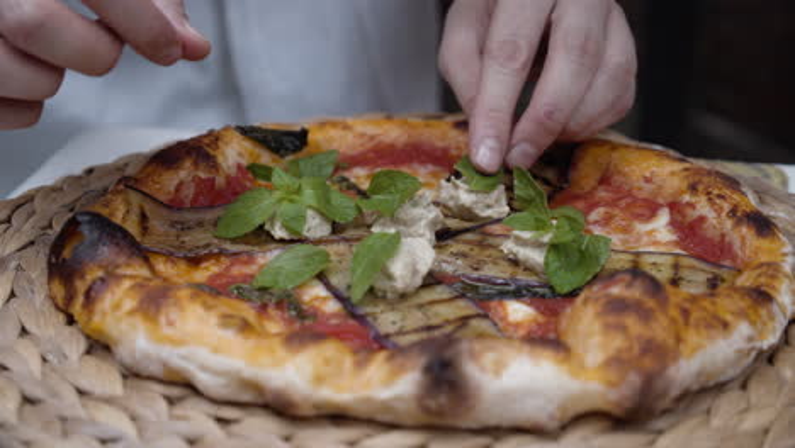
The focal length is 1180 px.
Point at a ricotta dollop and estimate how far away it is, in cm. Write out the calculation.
Location: (473, 201)
Opposite edges: (439, 194), (510, 209)
Size in the image = sqrt((510 - 439)**2 + (209 - 194)**2) = 73 px
True size ~ 3.2 cm
Depth = focal length * true size / size in the image = 1180 * 3.2 / 73 = 51.7 cm
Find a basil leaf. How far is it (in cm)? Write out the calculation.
Location: (293, 267)
Opposite edges: (252, 284), (327, 253)
Size in the image = sqrt((327 - 252)**2 + (284 - 253)**2) = 81 px
True size ~ 3.0 cm
Depth = focal length * true size / size in the image = 1180 * 3.0 / 81 = 43.7 cm
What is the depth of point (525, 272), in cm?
46.6
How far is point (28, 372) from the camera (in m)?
0.418
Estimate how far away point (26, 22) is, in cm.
41.2
